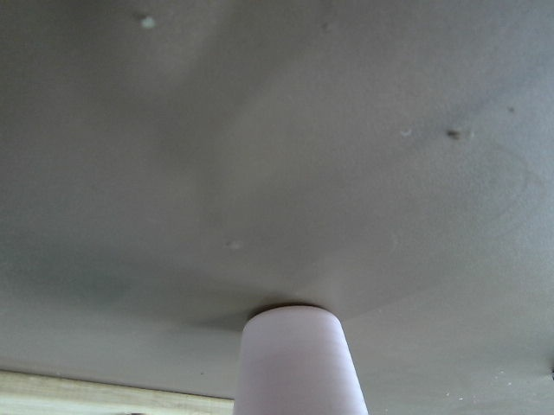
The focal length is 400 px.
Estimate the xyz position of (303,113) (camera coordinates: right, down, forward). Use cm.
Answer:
(0.7, -2.6, 11.3)

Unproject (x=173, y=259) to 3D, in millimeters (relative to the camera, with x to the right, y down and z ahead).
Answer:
(-46, 23, 175)

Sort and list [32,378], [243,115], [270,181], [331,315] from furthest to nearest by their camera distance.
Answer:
[32,378]
[331,315]
[270,181]
[243,115]

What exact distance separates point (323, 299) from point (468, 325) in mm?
113

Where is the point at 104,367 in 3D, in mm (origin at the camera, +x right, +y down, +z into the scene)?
(-128, 119, 295)

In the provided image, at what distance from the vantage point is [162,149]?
122mm

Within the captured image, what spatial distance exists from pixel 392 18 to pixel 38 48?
0.273ft

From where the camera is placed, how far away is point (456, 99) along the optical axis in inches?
4.40

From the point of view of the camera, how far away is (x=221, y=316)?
0.229 meters

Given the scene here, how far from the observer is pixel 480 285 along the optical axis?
0.697 ft

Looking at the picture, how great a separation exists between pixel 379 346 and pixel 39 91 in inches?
10.27

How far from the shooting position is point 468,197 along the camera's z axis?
0.149 m

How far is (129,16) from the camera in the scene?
0.089 metres

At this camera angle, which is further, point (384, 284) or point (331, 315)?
point (331, 315)

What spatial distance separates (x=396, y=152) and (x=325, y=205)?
34 millimetres

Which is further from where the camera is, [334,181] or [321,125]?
[334,181]

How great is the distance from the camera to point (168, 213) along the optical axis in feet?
0.486

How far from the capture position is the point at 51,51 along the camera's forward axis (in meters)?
0.095

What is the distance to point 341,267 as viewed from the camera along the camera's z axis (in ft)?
0.619

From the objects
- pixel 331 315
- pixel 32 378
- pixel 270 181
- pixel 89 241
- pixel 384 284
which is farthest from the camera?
pixel 32 378

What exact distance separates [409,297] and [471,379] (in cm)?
23.0

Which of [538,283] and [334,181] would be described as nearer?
[334,181]

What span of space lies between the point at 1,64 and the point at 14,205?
0.061 meters
